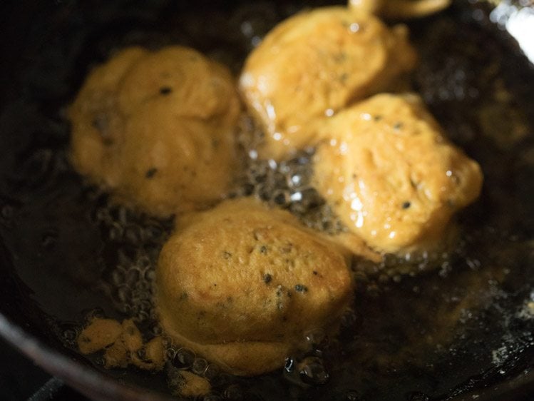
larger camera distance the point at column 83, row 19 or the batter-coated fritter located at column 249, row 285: the point at column 83, row 19
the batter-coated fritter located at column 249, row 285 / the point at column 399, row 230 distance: 6.5 cm
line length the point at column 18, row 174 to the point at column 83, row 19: 8.0 cm
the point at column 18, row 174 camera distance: 40.1 cm
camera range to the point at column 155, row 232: 39.5 cm
